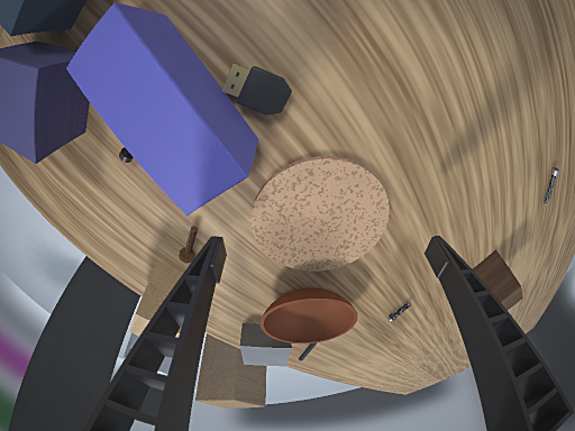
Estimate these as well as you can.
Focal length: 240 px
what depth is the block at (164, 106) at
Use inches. 2.6 in
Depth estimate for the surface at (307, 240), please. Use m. 0.158 m
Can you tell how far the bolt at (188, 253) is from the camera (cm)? 15.8 cm
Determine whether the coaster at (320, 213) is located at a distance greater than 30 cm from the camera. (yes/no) No
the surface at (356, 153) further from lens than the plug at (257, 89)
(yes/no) Yes
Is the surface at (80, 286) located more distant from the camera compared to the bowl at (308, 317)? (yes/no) Yes
